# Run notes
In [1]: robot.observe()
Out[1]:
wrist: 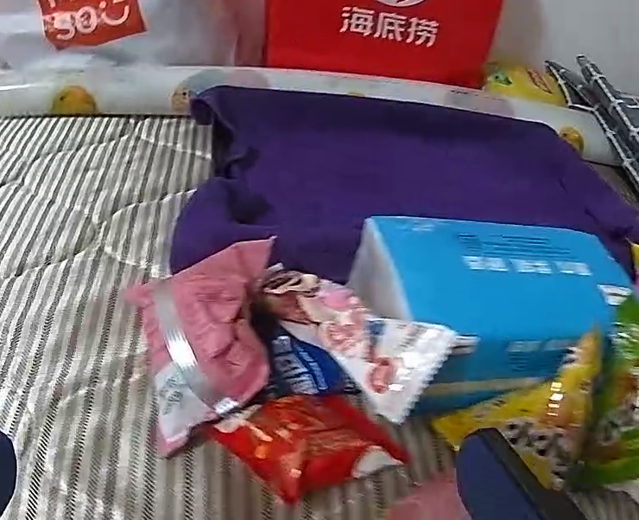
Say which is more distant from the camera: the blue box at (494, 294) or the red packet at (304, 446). the blue box
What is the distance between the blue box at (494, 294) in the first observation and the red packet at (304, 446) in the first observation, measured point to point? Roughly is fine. 110mm
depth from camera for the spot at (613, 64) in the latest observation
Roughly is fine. 646mm
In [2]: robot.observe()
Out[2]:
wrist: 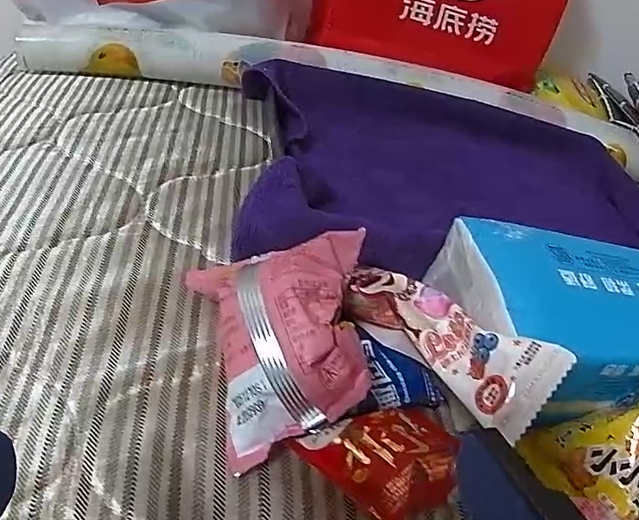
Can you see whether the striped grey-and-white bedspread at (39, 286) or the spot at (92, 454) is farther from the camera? the striped grey-and-white bedspread at (39, 286)
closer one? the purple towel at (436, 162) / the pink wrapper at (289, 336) the pink wrapper
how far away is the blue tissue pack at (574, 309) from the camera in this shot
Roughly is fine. 209mm
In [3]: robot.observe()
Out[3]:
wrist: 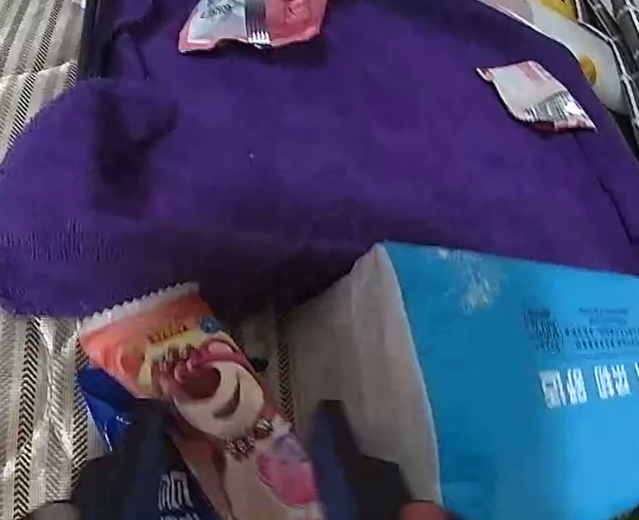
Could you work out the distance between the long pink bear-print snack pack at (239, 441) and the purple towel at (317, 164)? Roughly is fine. 128mm
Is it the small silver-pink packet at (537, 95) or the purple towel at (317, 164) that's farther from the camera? the small silver-pink packet
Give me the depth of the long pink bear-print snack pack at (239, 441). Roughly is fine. 110mm
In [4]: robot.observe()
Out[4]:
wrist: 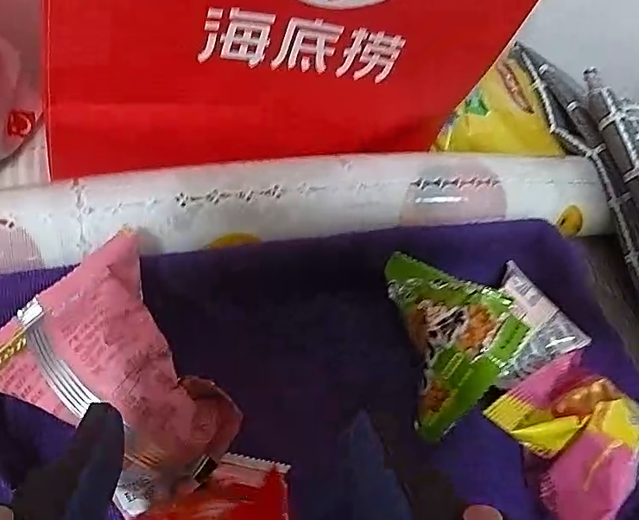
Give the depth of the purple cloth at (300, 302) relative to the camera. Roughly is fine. 239mm
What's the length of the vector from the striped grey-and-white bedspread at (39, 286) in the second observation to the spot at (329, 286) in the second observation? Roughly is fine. 138mm
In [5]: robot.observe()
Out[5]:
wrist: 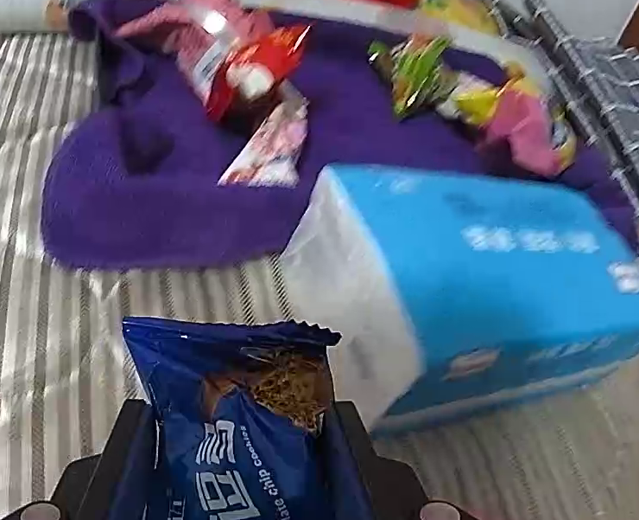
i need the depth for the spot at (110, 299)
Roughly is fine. 189mm
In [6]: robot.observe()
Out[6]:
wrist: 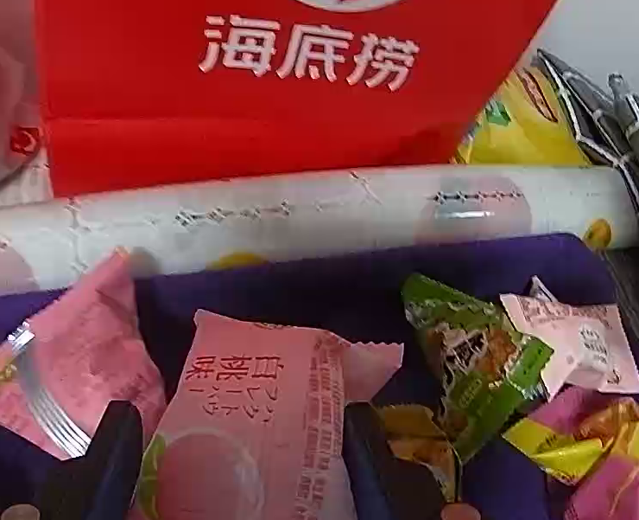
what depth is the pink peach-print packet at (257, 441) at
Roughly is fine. 115mm
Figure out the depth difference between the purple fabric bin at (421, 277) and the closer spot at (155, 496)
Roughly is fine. 139mm
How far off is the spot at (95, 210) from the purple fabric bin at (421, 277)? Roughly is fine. 145mm
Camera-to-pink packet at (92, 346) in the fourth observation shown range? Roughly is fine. 148mm
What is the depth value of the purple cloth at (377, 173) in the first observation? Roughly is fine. 413mm
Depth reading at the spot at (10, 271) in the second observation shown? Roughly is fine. 226mm
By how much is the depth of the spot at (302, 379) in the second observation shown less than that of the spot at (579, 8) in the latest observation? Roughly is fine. 203mm
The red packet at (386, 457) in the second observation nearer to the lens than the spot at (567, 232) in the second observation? yes
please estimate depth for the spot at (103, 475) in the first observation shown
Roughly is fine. 192mm
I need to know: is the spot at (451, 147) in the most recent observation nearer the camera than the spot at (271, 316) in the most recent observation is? no
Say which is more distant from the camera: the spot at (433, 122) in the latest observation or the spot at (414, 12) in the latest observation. the spot at (433, 122) in the latest observation
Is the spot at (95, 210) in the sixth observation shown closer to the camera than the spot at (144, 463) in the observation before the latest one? no
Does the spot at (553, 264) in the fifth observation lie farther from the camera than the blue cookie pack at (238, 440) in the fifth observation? yes
